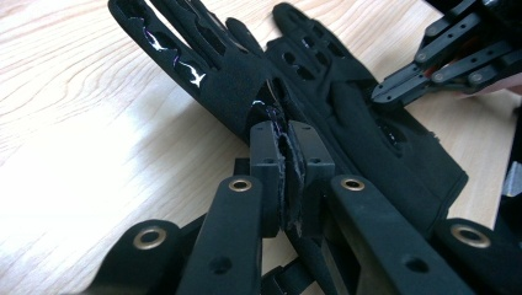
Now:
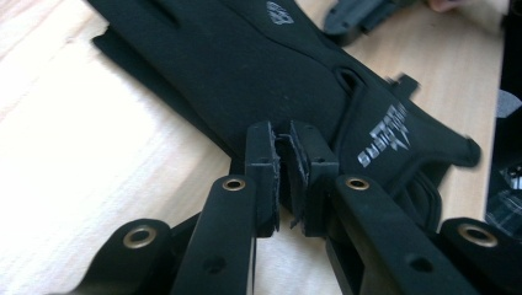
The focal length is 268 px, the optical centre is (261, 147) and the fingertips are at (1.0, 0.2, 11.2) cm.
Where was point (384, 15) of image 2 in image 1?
[418, 96]
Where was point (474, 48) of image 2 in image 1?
[490, 126]
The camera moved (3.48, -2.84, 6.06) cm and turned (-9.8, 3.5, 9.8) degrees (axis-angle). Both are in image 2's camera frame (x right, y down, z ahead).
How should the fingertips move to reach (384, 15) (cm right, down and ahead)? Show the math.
Same point in image 1: (418, 96)
Lens distortion: small
Without the rotation = (418, 96) rotated by (9.8, -3.5, -9.8) degrees = (390, 23)
Shift in y = 23 − 15 = 8 px, too small to triangulate
Depth ≈ 14.8 cm
Right of the camera ≈ 6.9 cm
Down from the camera ≈ -7.4 cm
From the fingertips = (right, down, depth) − fingertips = (6.9, -7.4, 14.8) − (1.0, 0.2, 11.2) = (5.9, -7.6, 3.6) cm
Is that point where the fingertips would close? no
